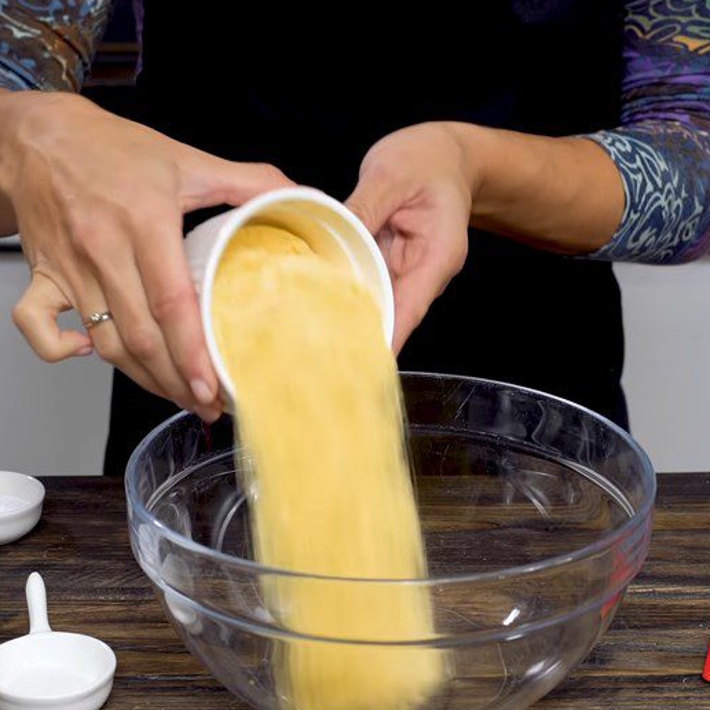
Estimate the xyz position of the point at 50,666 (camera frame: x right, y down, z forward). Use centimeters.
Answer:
(-20, 21, 91)

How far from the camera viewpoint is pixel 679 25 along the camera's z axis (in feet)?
4.32

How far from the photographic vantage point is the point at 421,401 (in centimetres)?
111

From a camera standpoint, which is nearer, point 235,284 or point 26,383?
point 235,284

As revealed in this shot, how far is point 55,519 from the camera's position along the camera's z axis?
114 centimetres

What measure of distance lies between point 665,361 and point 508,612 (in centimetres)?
130

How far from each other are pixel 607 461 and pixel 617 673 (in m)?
0.17

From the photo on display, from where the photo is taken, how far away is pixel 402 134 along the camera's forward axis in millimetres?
1038

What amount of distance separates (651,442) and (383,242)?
1.25m

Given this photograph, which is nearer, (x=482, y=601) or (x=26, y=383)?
(x=482, y=601)

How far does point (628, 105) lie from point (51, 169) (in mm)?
649

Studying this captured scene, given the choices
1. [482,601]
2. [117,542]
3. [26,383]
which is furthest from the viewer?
[26,383]

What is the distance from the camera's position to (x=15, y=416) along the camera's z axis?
83.0 inches

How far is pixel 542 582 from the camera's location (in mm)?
826

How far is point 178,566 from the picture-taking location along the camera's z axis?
0.85 meters

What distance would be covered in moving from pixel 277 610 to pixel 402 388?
327mm

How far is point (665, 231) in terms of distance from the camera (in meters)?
1.28

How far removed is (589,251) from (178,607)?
1.94ft

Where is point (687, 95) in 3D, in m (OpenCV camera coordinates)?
(0.32, -0.25, 1.32)

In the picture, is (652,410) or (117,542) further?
(652,410)

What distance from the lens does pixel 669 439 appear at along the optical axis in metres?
2.17

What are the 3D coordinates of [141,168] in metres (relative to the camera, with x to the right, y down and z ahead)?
(-0.14, -0.12, 0.88)

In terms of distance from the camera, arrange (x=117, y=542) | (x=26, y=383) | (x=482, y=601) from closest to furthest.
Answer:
(x=482, y=601), (x=117, y=542), (x=26, y=383)
